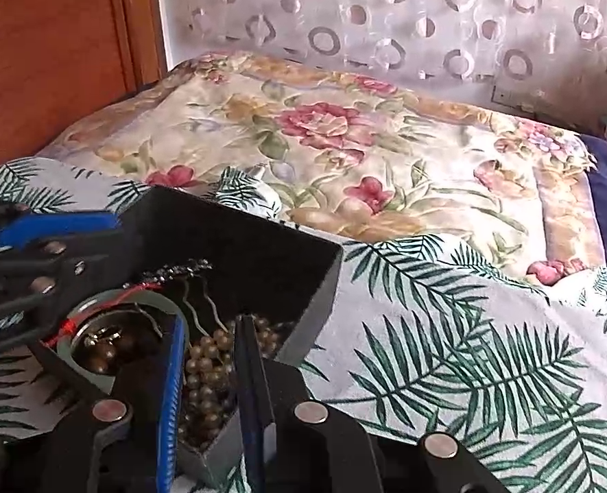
Work out whether the point at (78,479) or the point at (342,78) is the more distant one.
Answer: point at (342,78)
Estimate the true distance between the point at (151,411) and the point at (456,228). I need it in mm. Just the number.
Answer: 761
If you stretched a string from the wavy metal hairpin at (194,308) straight to the point at (421,53), how long would it be (mm)? Just the number.
Answer: 1901
